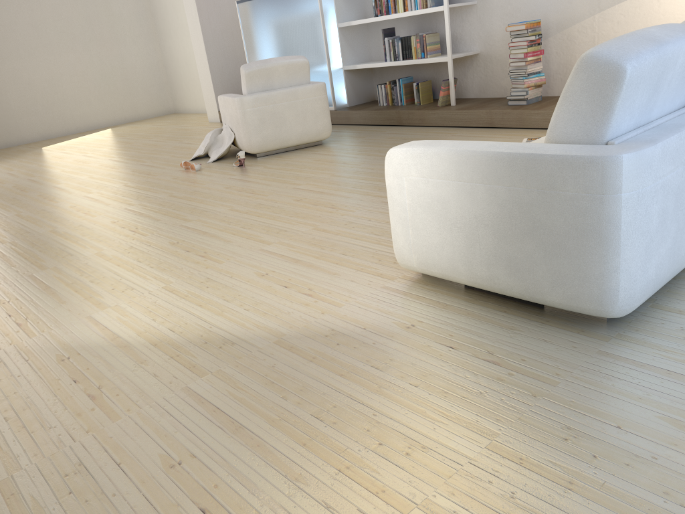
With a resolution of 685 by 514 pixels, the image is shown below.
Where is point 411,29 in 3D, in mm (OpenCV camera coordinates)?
(764, -2514, 6547)

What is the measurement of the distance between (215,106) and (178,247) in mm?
6039

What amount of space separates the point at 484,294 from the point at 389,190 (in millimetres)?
530

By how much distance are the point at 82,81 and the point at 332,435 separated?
10.5 m

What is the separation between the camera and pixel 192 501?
4.58 ft

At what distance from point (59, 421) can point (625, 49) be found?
6.52 feet

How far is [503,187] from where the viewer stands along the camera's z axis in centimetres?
187

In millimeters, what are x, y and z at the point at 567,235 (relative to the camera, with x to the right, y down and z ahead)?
(669, -63, 1763)

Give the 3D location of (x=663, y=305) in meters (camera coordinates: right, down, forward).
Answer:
(1.06, 0.16, 1.95)

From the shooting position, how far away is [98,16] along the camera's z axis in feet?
33.9

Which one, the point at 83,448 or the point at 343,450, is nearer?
the point at 343,450

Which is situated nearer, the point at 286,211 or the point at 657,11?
the point at 286,211

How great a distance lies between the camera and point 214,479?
146cm

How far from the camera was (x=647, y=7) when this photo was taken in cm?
473

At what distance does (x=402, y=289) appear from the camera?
7.73 feet

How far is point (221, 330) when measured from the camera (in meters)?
2.24

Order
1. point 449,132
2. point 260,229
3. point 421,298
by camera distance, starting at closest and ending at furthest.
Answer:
point 421,298
point 260,229
point 449,132

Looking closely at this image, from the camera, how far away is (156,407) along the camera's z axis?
5.91 ft

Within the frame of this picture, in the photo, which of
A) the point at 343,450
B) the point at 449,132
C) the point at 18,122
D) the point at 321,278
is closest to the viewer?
the point at 343,450

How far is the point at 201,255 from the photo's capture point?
3.10 meters

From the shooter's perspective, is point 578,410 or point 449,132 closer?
point 578,410

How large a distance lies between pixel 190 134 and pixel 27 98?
382cm

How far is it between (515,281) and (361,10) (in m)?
5.79
